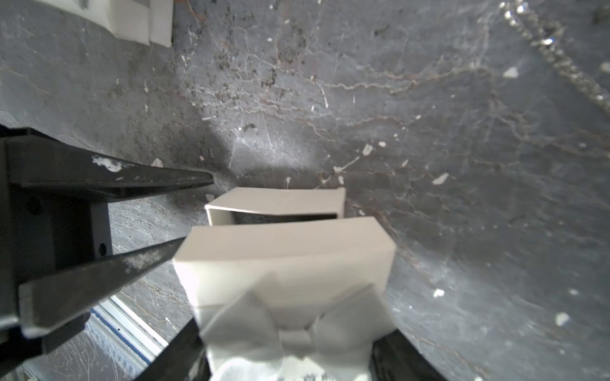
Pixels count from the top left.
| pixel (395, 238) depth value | 0.120 m |
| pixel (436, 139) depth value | 0.100 m |
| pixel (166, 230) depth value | 0.186 m |
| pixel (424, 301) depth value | 0.124 m |
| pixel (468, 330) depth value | 0.120 m |
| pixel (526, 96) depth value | 0.085 m |
